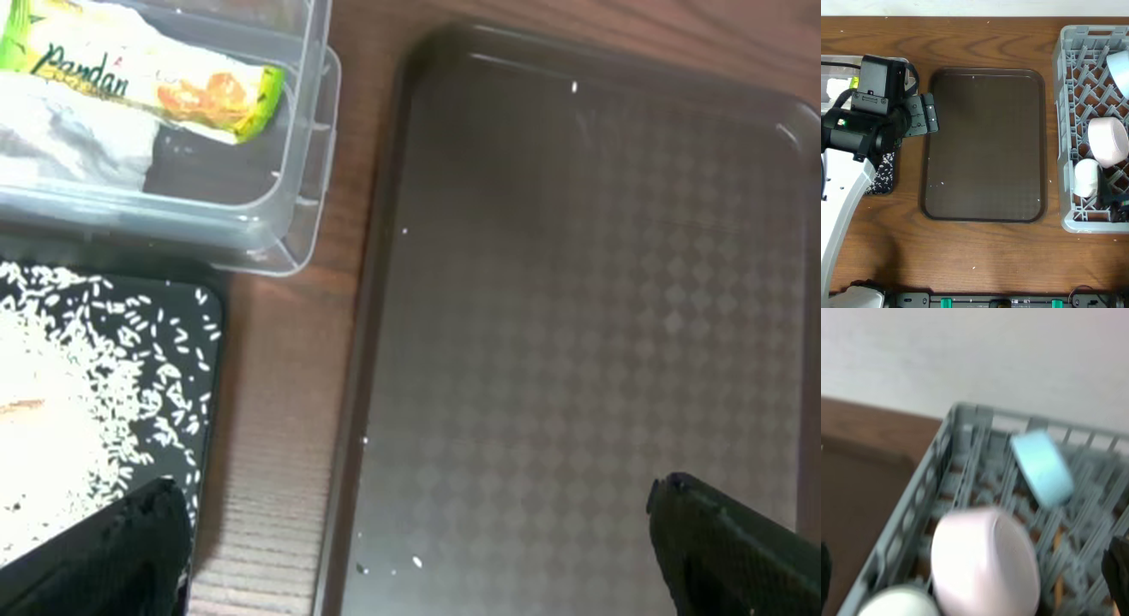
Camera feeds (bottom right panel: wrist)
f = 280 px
Looking at the gripper, is the white bowl at pixel (984, 560) off to its left or its right? Answer in a sentence.
=> With respect to the fingers, the white bowl at pixel (984, 560) is located on the right.
What's the approach-axis offset to the white bowl at pixel (984, 560) from the fingertips? Answer in a sentence.
=> The white bowl at pixel (984, 560) lies ahead of the gripper tips, along the gripper axis, by 93 mm.
